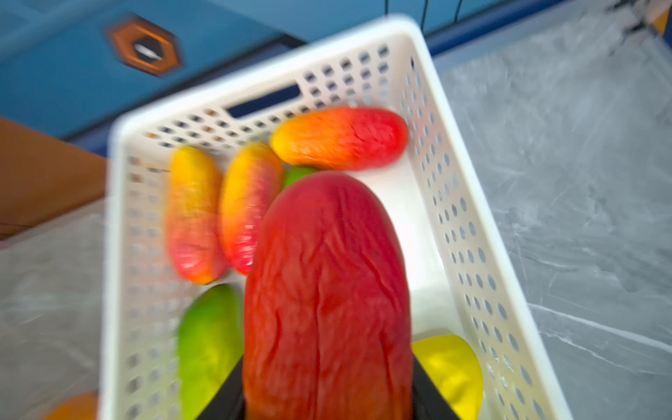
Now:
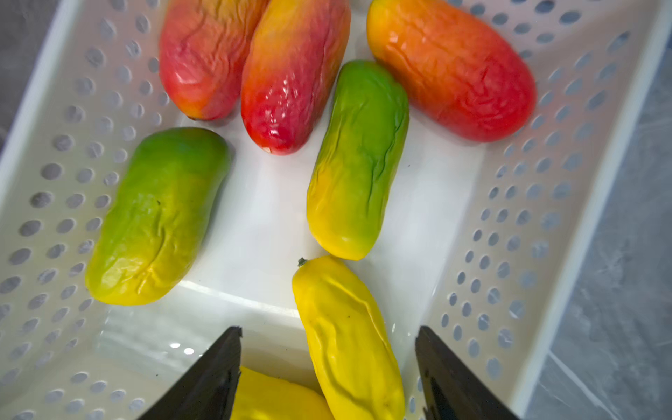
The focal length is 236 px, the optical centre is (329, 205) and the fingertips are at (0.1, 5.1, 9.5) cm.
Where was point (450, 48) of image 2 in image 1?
[328, 134]
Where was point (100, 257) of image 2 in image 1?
out of view
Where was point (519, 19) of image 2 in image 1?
[359, 85]
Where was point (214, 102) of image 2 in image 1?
[215, 263]
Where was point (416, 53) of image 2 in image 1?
[313, 150]
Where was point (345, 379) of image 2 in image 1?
out of view
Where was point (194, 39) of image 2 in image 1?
[185, 236]
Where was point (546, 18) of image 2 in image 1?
[373, 76]
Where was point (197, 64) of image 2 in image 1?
[194, 249]
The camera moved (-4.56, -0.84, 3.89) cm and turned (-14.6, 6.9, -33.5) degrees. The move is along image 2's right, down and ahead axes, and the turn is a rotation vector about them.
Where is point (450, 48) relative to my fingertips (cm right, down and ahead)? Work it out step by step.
In image 1: (328, 134)
Lens distortion: small
Without the rotation = (328, 134) rotated by (14.6, -6.9, 33.5) degrees = (362, 70)
Parallax in x = 362 - 450 = -88 px
Pixels from centre = 362 - 329 = 33 px
Depth = (focal length * move right - pixels from centre * move ahead) / parallax = (236 * (-4.56) - 33 * 3.89) / (-88) = (-1076.16 - 128.37) / (-88) = -1204.53 / (-88) = 13.7 cm
Right of the camera ≈ 7.0 cm
Down from the camera ≈ -8.5 cm
Offset = (right, down, depth) - fingertips = (7.0, -8.5, 13.7) - (0.1, 5.1, 9.5) = (6.9, -13.6, 4.2) cm
Between the fingers? no
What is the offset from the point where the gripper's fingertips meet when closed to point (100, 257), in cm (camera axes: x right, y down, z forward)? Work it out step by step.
In image 1: out of view, so can't triangulate
Depth ≈ 13.5 cm
Right of the camera ≈ -13.1 cm
Down from the camera ≈ 2.8 cm
Offset = (right, down, depth) - fingertips = (-13.1, 2.8, 13.5) - (0.1, 5.1, 9.5) = (-13.2, -2.3, 4.0) cm
Between the fingers? no
